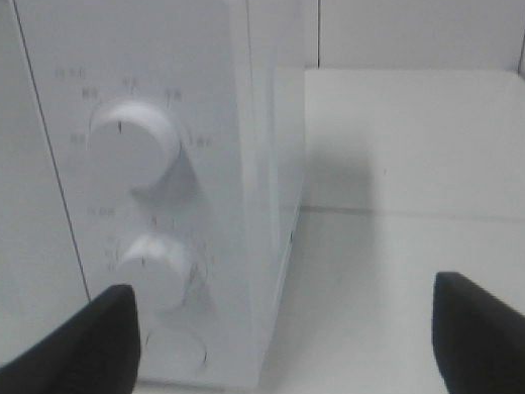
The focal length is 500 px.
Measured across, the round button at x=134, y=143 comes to 3.8cm.
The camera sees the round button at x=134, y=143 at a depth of 21.4cm.
